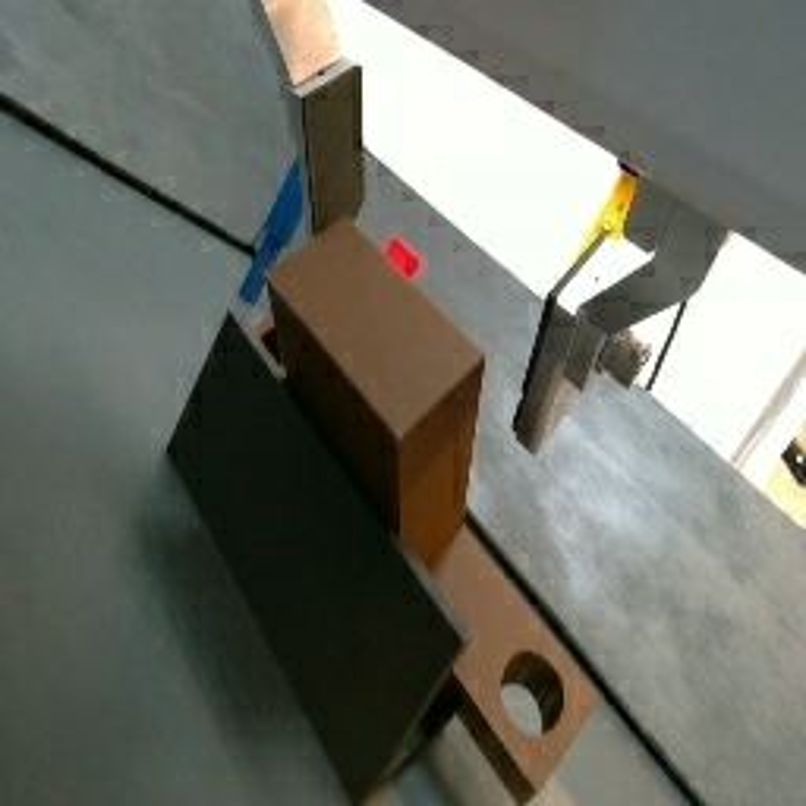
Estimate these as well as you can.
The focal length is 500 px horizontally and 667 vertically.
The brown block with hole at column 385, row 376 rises 9.1cm from the work surface.
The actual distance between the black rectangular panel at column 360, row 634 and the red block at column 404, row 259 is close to 21.2cm.
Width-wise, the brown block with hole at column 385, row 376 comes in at 5.0cm.
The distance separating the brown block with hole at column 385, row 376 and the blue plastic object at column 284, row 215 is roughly 29.3cm.
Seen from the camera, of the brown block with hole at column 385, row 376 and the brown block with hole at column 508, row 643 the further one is the brown block with hole at column 508, row 643.
